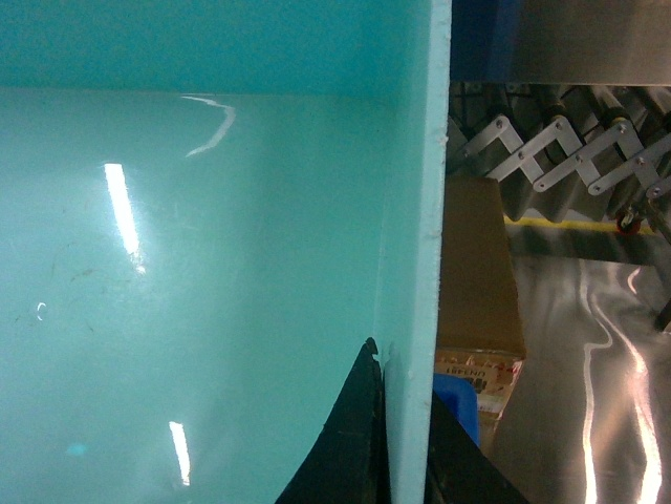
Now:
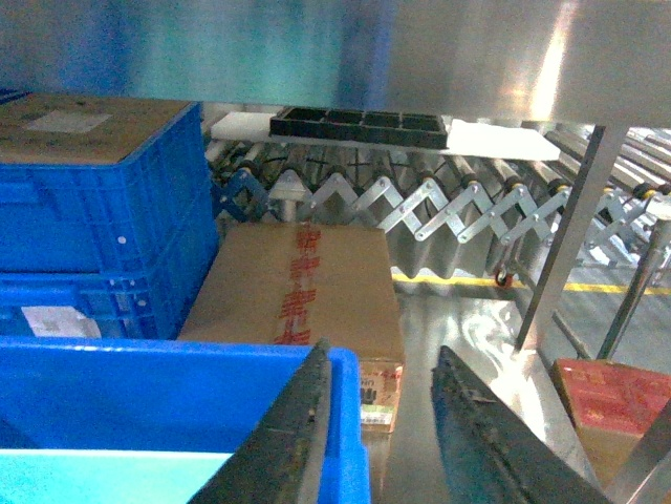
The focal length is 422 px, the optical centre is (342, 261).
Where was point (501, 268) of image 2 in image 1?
[628, 211]
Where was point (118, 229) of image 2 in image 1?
hidden
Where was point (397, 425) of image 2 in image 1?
[506, 414]
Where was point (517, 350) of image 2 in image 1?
[657, 329]
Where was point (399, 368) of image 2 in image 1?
[518, 362]
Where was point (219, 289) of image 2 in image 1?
hidden
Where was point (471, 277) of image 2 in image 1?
[587, 221]
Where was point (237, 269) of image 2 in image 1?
hidden
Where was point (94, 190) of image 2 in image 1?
hidden
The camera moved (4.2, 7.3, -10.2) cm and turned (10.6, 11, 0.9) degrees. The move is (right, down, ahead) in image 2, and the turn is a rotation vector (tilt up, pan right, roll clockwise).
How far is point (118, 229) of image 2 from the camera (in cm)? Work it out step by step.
In image 1: hidden, so can't triangulate
Depth by eye ≈ 56.1 cm
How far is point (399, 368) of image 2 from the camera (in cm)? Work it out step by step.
In image 1: (518, 362)
Lens distortion: small
Corrected for the turn = (518, 362) rotated by (-10.6, -11, -0.9) degrees = (439, 438)
Shift in y = 438 − 368 = 70 px
Pixels from centre = 438 − 261 = 177 px
Depth = (focal length × move down − pixels from centre × move ahead) ÷ shift = (422 × 7.3 − 177 × (-10.2)) ÷ 70 = (3080.6 − (-1805.4)) ÷ 70 = 4886 ÷ 70 = 69.8 cm
